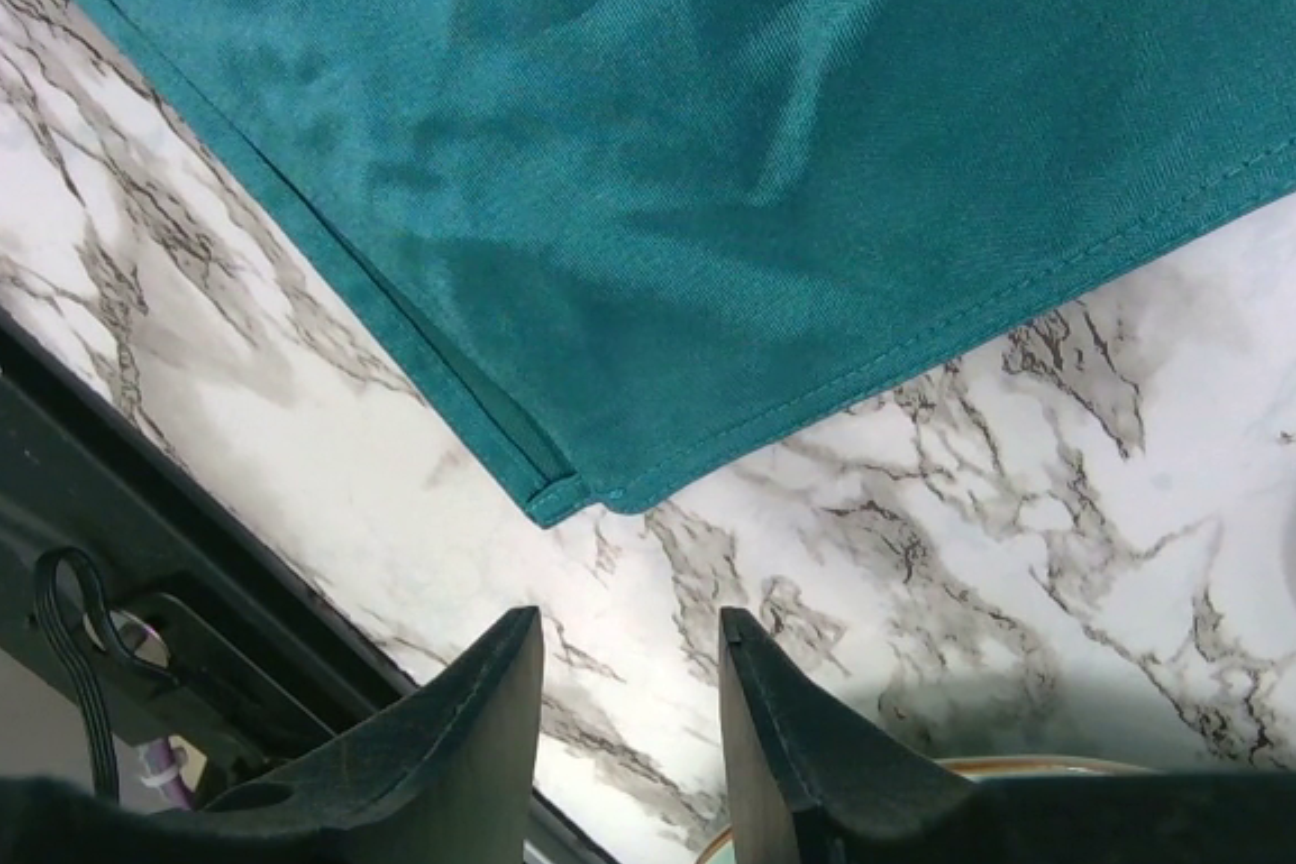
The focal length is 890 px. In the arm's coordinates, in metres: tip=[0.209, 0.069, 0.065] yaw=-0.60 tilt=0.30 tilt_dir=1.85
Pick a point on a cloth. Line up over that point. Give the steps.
Cloth: at (650, 216)
Spot straight below the gripper: (690, 456)
Offset right in the picture ~ -0.008 m
Offset up in the picture ~ 0.052 m
Picture right, in the arm's axes = (cos(yaw), sin(yaw)) = (cos(-0.60), sin(-0.60)) = (0.825, -0.565)
Picture up, in the arm's axes = (-sin(yaw), cos(yaw)) = (0.565, 0.825)
Move = offset right * picture right + offset up * picture up = -0.008 * (0.825, -0.565) + 0.052 * (0.565, 0.825) = (0.023, 0.047) m
New position = tip + move = (0.209, 0.069) + (0.023, 0.047) = (0.232, 0.116) m
Distance to move = sqrt(0.023**2 + 0.047**2) = 0.052 m
Already lined up (within 0.02 m)? 0.052 >= 0.02, so no
